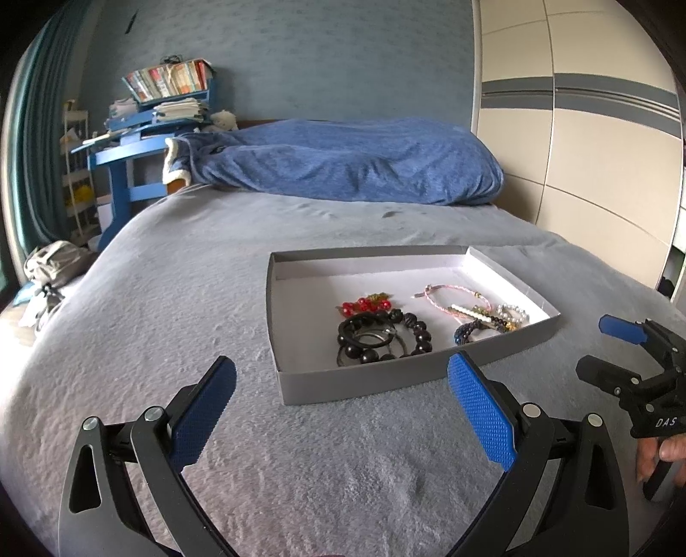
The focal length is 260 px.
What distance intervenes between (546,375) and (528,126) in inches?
70.41

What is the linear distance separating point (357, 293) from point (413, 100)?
185.2 cm

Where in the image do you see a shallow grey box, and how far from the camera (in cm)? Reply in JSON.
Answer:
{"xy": [360, 387], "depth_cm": 17.0}

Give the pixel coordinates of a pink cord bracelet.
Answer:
[454,297]

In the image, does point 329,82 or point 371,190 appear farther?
point 329,82

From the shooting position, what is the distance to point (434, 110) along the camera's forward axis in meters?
1.572

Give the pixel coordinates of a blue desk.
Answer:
(128, 154)

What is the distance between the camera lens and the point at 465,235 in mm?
582

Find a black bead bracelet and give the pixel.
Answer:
(386, 336)

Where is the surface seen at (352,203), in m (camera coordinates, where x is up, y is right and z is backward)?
(0.270, 0.030, -0.862)

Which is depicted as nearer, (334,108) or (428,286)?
(428,286)

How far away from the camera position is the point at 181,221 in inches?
19.45

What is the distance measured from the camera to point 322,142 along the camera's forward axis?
1024 mm

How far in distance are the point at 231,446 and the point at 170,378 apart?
3.19 inches

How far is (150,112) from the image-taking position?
1.005 metres

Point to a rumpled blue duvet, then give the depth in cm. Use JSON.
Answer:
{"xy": [343, 160], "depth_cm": 91.4}

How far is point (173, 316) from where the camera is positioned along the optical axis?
0.232 metres

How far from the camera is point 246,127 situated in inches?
54.50

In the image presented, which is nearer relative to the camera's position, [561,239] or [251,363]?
[251,363]

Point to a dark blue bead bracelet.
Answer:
[469,330]

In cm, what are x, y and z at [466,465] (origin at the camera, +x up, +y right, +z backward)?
(-11.4, 7.8, -12.4)

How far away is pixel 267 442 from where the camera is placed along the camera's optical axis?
0.451 ft

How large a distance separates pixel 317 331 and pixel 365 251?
13.8 centimetres
